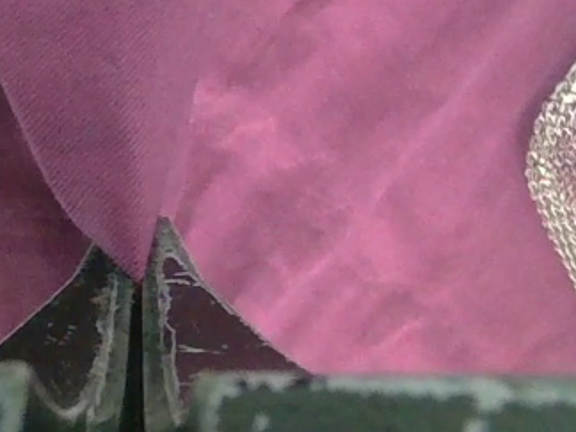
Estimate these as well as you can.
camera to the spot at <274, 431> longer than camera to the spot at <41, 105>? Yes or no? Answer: no
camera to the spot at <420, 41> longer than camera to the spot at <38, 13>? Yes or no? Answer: yes
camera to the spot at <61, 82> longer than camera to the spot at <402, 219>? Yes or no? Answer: no
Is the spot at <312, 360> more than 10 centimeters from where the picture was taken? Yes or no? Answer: yes
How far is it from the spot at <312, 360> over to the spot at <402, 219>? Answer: 5.9 centimeters
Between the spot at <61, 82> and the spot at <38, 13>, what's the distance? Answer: 1.6 centimeters
